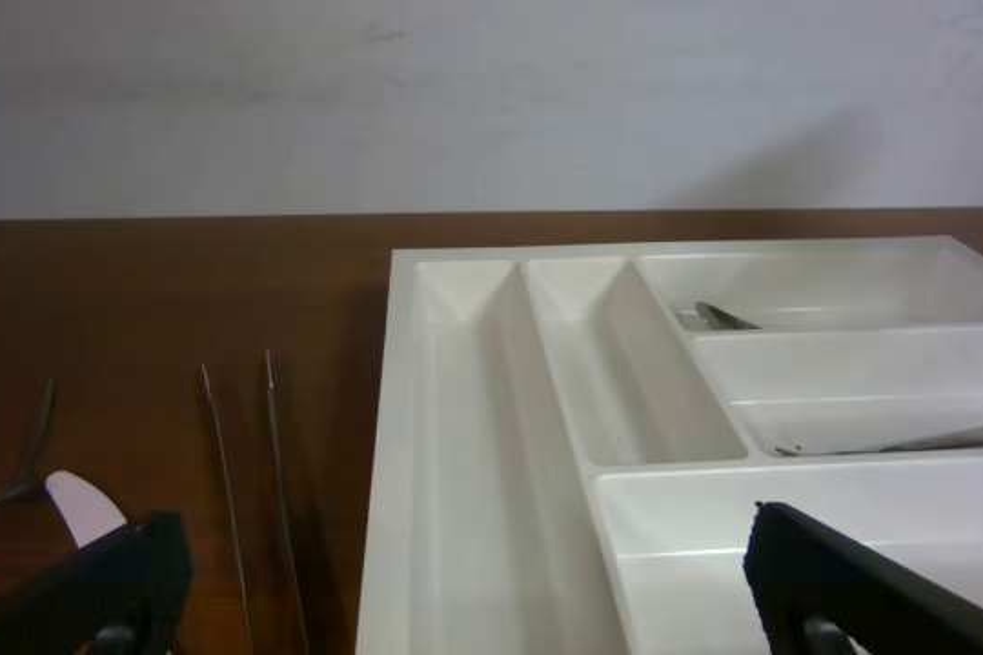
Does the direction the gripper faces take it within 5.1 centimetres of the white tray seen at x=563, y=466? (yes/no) No.
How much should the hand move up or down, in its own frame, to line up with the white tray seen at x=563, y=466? In the gripper's frame, the vertical correction needed to align with the white tray seen at x=563, y=466 is 11.3 centimetres down.
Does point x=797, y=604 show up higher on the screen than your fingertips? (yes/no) No.
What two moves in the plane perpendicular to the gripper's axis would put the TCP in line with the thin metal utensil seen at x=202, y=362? Move 18.3 centimetres to the left and 12.4 centimetres down.
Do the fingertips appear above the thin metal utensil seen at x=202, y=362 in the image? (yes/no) No.
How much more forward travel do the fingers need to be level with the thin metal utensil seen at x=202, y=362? The thin metal utensil seen at x=202, y=362: 27.6 centimetres.
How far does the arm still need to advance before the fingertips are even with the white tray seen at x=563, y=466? Still 15.6 centimetres.
